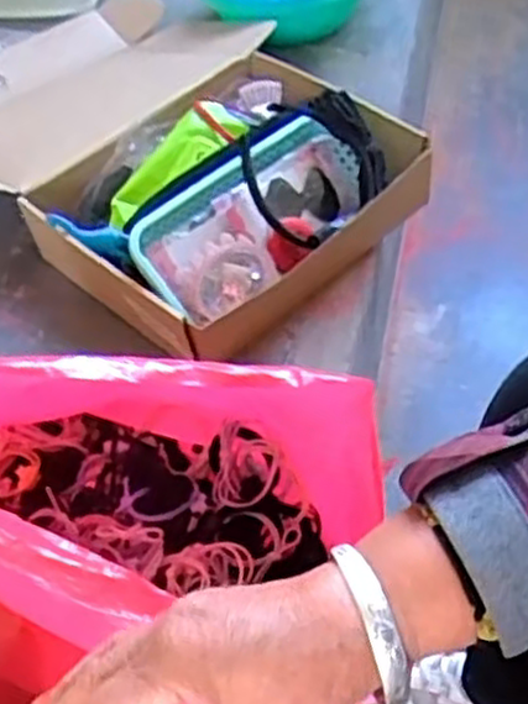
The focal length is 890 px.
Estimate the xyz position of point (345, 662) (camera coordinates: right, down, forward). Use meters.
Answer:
(0.029, 0.109, 0.303)

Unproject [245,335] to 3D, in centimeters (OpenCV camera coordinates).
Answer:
(-1.6, -1.4, 83.1)

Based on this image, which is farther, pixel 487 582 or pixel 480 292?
pixel 480 292

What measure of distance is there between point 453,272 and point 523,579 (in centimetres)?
88.7

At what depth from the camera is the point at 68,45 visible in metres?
1.264

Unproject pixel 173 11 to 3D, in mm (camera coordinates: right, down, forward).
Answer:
(-127, -485, 1339)

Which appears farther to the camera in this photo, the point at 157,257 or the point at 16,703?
the point at 157,257

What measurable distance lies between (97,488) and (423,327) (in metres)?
0.590

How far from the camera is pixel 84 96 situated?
1065mm

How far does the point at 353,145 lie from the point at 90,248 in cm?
27.8

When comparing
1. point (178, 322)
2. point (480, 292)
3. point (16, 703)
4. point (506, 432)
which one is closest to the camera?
point (506, 432)

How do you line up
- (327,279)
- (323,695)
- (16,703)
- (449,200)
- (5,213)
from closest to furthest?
1. (323,695)
2. (16,703)
3. (327,279)
4. (5,213)
5. (449,200)

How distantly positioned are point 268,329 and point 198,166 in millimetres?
196

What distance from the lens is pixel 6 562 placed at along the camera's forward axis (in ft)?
1.460

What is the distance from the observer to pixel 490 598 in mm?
310

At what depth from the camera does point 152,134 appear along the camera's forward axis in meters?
0.988

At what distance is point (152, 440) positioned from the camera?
2.179 ft

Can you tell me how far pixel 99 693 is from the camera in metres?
0.318

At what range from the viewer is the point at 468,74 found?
143.2 cm

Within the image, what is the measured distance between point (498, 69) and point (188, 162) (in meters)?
0.717

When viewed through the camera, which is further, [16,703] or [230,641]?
[16,703]

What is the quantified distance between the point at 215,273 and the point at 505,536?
0.536 metres

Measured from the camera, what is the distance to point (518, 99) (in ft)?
4.586
